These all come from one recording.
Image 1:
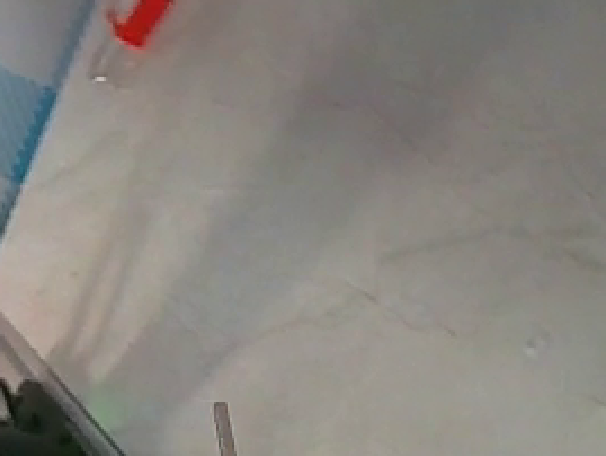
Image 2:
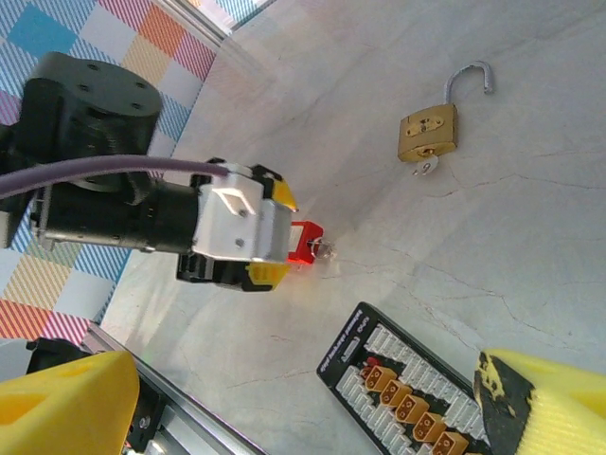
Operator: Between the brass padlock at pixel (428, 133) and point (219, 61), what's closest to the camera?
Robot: the brass padlock at pixel (428, 133)
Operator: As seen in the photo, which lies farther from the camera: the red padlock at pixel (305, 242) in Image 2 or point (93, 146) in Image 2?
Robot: the red padlock at pixel (305, 242) in Image 2
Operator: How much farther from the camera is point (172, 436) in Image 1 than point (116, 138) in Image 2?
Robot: 26.8 centimetres
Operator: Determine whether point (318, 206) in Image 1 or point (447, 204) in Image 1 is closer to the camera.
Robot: point (447, 204) in Image 1
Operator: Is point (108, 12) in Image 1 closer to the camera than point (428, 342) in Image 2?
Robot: nope
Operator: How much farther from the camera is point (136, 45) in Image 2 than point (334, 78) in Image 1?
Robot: 34.4 centimetres
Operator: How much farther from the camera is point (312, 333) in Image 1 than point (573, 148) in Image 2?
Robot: 19.0 centimetres
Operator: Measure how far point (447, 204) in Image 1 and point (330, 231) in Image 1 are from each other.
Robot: 7.1 centimetres
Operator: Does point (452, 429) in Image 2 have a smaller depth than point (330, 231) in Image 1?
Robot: yep
